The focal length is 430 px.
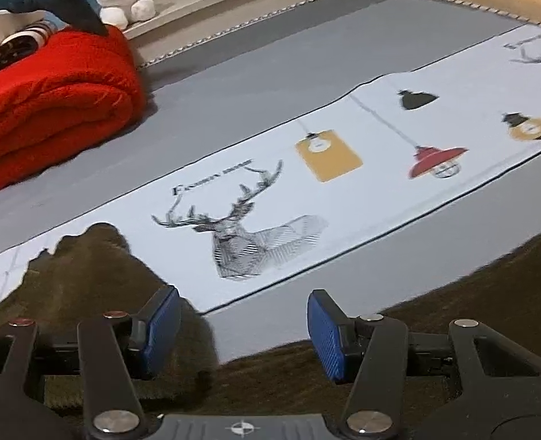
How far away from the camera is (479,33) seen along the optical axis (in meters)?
0.711

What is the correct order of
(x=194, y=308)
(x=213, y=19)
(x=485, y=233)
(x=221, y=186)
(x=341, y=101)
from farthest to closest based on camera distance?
(x=213, y=19) → (x=341, y=101) → (x=221, y=186) → (x=194, y=308) → (x=485, y=233)

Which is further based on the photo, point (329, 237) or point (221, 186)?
point (221, 186)

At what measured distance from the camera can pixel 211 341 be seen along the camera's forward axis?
1.233ft

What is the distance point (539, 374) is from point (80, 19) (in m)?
1.138

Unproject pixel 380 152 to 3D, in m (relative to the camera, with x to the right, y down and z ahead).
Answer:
(0.137, -0.082, 0.520)

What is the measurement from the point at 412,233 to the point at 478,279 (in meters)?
0.096

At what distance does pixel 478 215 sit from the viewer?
1.257 feet

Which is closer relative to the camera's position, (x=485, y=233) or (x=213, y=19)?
(x=485, y=233)

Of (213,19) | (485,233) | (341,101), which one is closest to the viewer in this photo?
(485,233)

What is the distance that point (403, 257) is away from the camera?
1.241ft

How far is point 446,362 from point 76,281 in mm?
432

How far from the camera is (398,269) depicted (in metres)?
0.370

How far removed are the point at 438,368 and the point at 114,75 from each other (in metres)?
0.907

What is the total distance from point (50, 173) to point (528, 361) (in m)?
0.972

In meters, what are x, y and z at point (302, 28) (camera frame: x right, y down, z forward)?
(0.092, -0.516, 1.085)

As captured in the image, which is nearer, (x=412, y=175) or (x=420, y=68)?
(x=412, y=175)

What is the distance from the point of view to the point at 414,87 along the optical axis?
0.624m

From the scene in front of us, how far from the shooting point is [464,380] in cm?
6.9

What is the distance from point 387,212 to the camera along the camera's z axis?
1.419 feet

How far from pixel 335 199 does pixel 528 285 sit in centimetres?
24.1

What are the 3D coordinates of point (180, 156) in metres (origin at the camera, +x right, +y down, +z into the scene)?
(-0.149, -0.104, 0.699)

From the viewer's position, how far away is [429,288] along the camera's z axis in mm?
341
